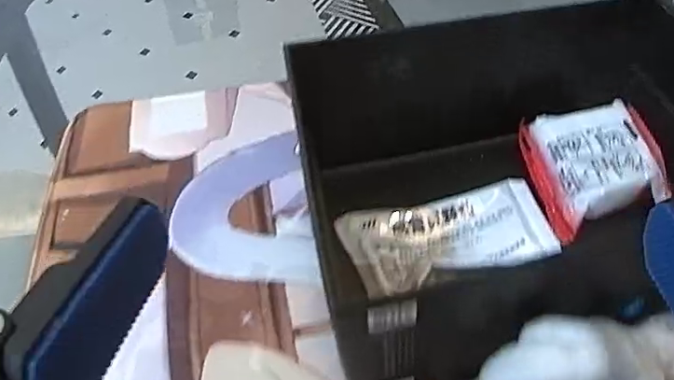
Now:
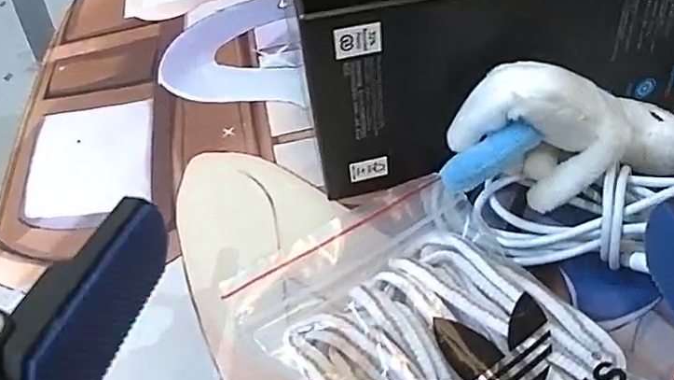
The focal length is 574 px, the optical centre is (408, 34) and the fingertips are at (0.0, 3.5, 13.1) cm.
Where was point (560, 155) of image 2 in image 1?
out of view
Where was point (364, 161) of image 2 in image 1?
out of view
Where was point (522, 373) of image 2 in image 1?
out of view
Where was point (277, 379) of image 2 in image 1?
out of view
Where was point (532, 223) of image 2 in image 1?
out of view
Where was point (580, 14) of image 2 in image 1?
[620, 251]
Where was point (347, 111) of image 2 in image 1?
[375, 349]
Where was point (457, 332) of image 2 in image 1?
out of view
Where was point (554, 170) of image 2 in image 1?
out of view
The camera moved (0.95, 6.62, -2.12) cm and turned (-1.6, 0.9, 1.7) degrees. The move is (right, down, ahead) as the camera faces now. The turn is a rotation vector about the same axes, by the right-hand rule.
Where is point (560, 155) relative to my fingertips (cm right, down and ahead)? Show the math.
Match in image 1: out of view, so can't triangulate
Depth by eye ≈ 16.4 cm
Right of the camera ≈ 4.5 cm
Down from the camera ≈ 3.6 cm
Offset = (right, down, depth) − fingertips = (4.5, 3.6, 16.4) − (0.0, 3.5, 13.1) = (4.5, 0.1, 3.3) cm
Between the fingers? no
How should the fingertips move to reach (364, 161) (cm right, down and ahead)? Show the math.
Match in image 1: out of view, so can't triangulate
Depth by eye ≈ 18.4 cm
Right of the camera ≈ -1.5 cm
Down from the camera ≈ 4.2 cm
Offset = (right, down, depth) − fingertips = (-1.5, 4.2, 18.4) − (0.0, 3.5, 13.1) = (-1.5, 0.7, 5.3) cm
Between the fingers? no
